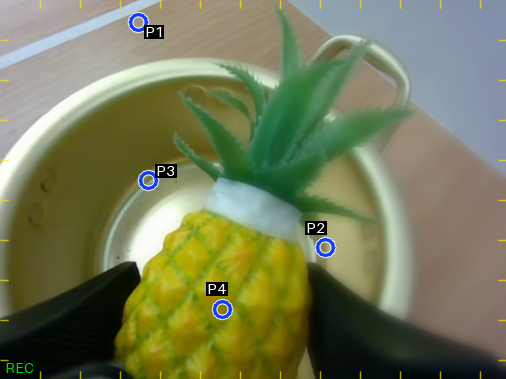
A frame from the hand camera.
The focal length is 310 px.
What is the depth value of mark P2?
17.2 cm

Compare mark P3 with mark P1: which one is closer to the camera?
mark P3

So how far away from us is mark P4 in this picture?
7.5 cm

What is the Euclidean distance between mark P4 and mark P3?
13.0 cm

